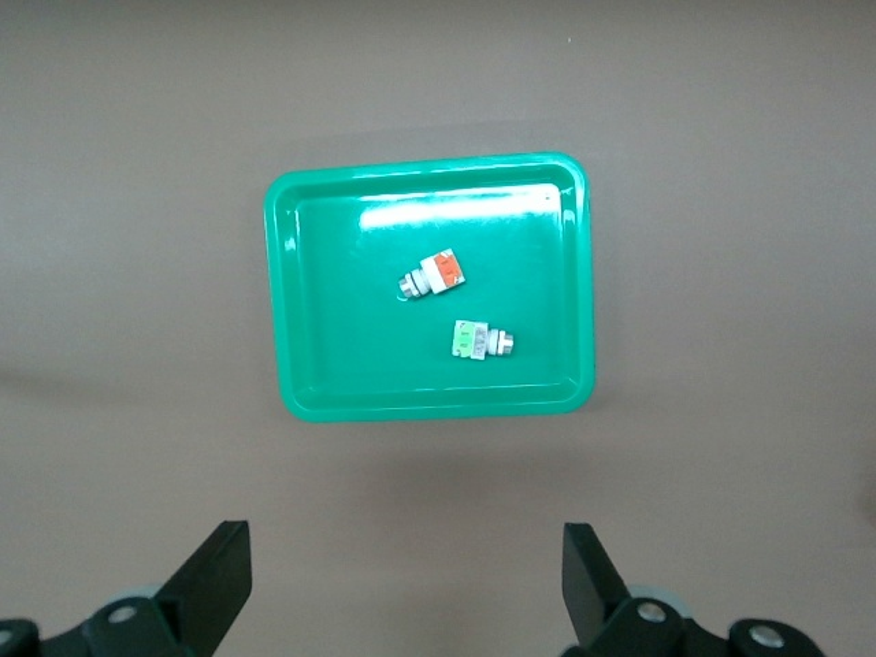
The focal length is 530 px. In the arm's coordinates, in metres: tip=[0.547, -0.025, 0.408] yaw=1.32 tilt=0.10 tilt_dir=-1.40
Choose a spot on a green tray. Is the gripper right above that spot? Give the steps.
Green tray: pixel (363, 349)
Where the gripper would land: (466, 345)
Offset right in the picture ≈ -0.115 m
Offset up in the picture ≈ -0.008 m
Picture right, in the arm's axes = (cos(yaw), sin(yaw)) = (cos(1.32), sin(1.32)) = (0.248, 0.969)
Picture up, in the arm's axes = (-sin(yaw), cos(yaw)) = (-0.969, 0.248)
Move = offset right × picture right + offset up × picture up = -0.115 × (0.248, 0.969) + (-0.008) × (-0.969, 0.248) = (-0.021, -0.113) m
New position = tip + move = (0.547, -0.025) + (-0.021, -0.113) = (0.526, -0.138) m
Distance to move = √((-0.021)² + (-0.113)²) = 0.115 m
Lined up (within 0.02 m)? 0.115 ≥ 0.02, so no
